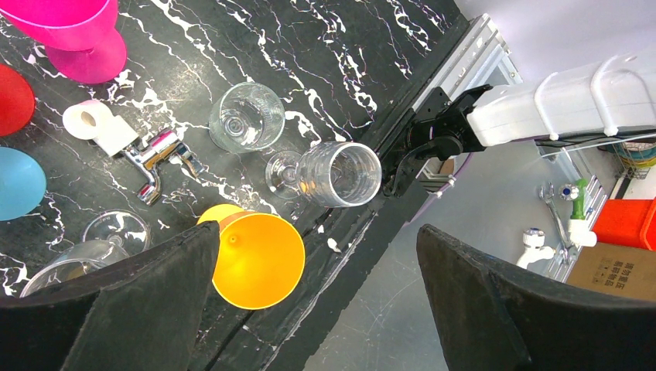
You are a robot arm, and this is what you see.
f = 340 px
If the camera's view of one object were obstructed by the other after lining them up, which would be doing the obstructing, the pink cup near <76, 30> or the blue cup near <21, 171>?

The pink cup.

Rebuilding this photo as paper cutout layers, should the blue cup near <21, 171> be placed in front of the pink cup near <76, 30>?

No.

For the blue cup near <21, 171> to come late in a sideways sweep across the picture, which side should the sweep start on, left or right?

Right.

